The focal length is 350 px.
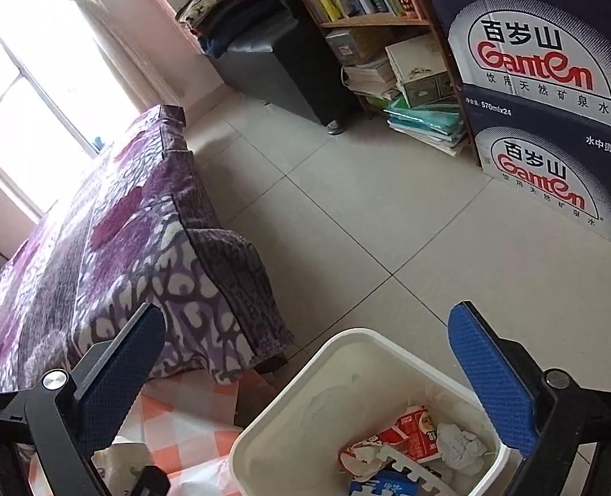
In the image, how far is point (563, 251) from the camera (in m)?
0.51

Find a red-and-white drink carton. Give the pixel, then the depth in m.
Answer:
[403,437], 0.438 m

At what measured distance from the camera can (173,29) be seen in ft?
6.07

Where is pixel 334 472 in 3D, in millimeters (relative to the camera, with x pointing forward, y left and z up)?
(454, -42, -345)

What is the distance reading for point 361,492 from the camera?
422 mm

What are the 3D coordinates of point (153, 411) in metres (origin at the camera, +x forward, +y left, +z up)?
(0.442, 0.222, -0.246)

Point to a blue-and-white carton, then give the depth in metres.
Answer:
[378,485], 0.421 metres

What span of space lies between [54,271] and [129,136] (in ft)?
2.60

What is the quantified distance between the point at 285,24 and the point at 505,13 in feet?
2.67

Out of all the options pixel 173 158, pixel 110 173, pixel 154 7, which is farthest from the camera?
pixel 154 7

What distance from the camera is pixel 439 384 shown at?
280mm

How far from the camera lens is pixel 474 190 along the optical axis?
0.71m

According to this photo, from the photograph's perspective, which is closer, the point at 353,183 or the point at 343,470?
the point at 343,470

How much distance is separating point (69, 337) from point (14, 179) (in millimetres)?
2372

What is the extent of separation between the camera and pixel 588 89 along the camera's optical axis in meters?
0.32

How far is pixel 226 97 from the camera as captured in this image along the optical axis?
222.1 centimetres

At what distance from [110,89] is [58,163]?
2.273ft

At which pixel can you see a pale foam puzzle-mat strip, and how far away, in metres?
(418,477), 0.394 metres

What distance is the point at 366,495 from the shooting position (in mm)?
417

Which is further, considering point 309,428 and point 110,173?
point 110,173
